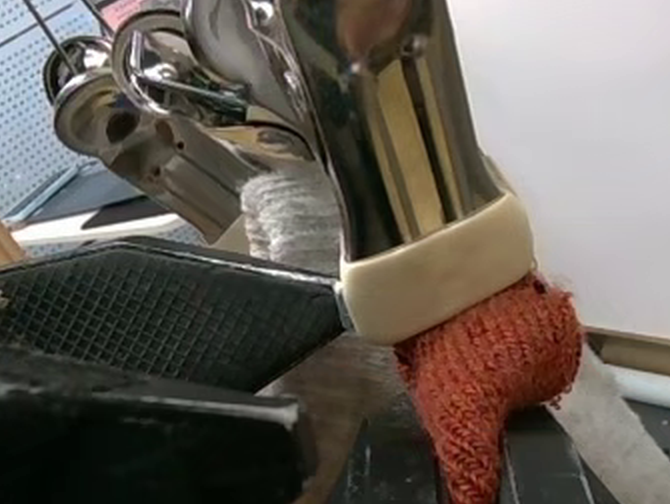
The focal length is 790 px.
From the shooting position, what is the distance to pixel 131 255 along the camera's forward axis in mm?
96

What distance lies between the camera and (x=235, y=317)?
0.097m

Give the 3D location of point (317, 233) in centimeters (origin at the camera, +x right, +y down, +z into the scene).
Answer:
(-0.2, -0.2, 10.9)

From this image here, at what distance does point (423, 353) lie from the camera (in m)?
0.084

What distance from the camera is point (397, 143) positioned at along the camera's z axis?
84 millimetres

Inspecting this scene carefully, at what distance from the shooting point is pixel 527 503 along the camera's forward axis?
6.6cm

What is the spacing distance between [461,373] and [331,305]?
2.5 cm

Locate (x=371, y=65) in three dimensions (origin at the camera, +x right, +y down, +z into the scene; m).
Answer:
(0.004, -0.020, 0.085)

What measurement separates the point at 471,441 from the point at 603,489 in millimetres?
13

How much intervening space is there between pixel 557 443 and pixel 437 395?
1.3cm

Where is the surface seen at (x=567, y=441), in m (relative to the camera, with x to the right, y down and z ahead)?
(0.022, 0.018, 0.073)

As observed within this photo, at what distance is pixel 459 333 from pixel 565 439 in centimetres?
1.7

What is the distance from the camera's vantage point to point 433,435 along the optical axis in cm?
7.6

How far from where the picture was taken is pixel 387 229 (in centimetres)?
8.6

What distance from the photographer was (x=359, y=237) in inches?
3.44

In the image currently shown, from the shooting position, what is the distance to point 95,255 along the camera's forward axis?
9.7cm

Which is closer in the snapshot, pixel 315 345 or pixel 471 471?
pixel 471 471
